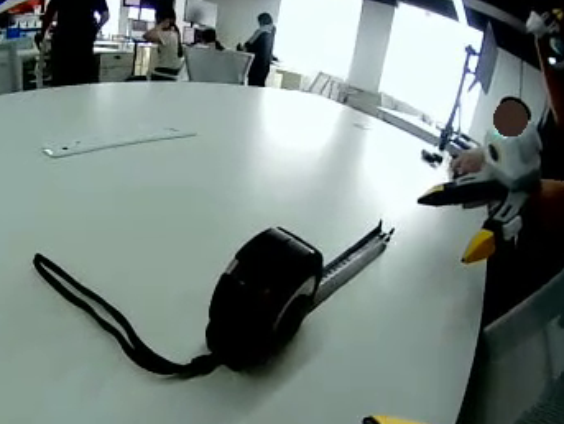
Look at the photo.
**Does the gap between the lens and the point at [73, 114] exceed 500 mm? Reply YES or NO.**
YES.

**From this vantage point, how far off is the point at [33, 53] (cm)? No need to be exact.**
238 cm.

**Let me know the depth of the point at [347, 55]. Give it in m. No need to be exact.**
5.42 m.

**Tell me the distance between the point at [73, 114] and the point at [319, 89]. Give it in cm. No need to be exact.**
488 cm.

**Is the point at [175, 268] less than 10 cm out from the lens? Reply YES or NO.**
NO.

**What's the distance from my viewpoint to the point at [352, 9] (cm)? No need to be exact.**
513 cm.

